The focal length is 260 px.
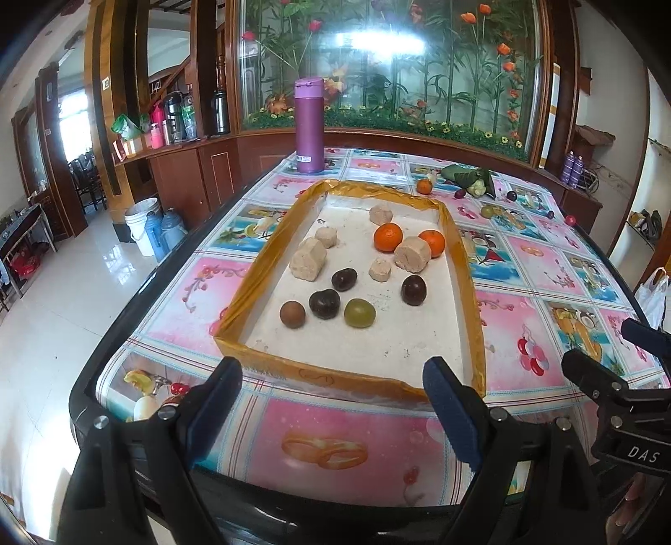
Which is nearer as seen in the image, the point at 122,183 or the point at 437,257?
the point at 437,257

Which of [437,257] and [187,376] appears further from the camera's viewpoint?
[437,257]

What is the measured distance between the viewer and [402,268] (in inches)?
10.89

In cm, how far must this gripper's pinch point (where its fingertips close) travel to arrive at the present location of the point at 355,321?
7.9

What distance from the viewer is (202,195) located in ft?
4.41

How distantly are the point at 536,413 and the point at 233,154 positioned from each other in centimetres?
163.3

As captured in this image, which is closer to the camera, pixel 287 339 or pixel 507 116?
pixel 287 339

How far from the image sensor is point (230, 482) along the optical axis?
4.54 inches

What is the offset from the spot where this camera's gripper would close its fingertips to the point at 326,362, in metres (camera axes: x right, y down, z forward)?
(-0.003, 0.021, 0.060)

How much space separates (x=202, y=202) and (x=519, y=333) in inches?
64.29

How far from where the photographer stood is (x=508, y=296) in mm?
248

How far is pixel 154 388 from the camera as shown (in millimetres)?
157

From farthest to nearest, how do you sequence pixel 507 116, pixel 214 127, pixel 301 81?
pixel 214 127 → pixel 507 116 → pixel 301 81

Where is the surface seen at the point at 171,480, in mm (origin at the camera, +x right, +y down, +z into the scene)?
(-39, 47, 40)

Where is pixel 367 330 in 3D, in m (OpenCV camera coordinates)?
(0.030, 0.035, 0.214)

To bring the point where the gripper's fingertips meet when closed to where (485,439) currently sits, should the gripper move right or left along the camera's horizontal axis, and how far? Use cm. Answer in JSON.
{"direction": "right", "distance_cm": 4.6}

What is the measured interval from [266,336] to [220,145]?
1446mm

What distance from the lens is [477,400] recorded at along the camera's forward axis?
7.3 cm

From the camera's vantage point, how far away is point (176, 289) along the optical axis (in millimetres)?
249

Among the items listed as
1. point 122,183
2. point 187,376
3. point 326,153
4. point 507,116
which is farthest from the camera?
point 122,183

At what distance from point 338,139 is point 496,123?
951mm

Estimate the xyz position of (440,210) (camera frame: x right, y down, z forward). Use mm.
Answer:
(154, -111, 329)

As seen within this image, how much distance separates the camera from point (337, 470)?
0.13m

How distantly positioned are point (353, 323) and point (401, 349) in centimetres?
4.4

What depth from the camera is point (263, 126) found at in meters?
1.22

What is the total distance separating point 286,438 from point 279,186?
17.20 inches

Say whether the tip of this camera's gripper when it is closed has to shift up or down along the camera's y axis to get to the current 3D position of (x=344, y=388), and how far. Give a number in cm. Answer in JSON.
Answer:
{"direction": "down", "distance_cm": 2.5}
